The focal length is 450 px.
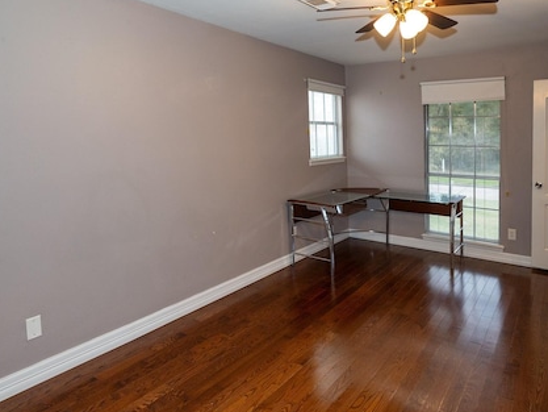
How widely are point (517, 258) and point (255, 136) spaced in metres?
3.05

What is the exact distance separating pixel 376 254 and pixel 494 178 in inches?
60.2

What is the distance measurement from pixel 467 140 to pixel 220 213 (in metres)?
2.99

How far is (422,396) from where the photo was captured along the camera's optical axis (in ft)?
8.08

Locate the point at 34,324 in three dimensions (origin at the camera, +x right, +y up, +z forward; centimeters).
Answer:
(-140, -69, 262)

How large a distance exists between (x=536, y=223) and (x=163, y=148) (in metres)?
3.67

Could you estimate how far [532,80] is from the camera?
177 inches

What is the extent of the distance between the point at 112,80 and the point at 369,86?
3521 millimetres

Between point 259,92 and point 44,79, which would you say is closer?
point 44,79

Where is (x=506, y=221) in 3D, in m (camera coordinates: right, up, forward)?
(2.50, -0.17, 4.83)

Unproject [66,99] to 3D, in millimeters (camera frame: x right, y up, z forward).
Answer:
(-1250, 641, 2669)

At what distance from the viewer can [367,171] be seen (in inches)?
226

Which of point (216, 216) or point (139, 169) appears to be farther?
point (216, 216)

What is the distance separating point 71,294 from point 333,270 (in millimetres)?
2587

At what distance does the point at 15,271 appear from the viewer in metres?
2.50

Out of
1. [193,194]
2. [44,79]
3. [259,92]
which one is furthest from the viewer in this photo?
[259,92]

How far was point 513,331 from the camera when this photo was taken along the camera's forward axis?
3223 millimetres

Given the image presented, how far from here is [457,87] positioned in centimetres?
489

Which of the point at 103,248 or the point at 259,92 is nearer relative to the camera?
the point at 103,248

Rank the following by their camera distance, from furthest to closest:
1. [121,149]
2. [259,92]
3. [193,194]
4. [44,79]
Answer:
[259,92] → [193,194] → [121,149] → [44,79]

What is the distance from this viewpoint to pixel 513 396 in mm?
2438

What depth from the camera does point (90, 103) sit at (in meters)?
2.80

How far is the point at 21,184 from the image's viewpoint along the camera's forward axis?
2492 mm
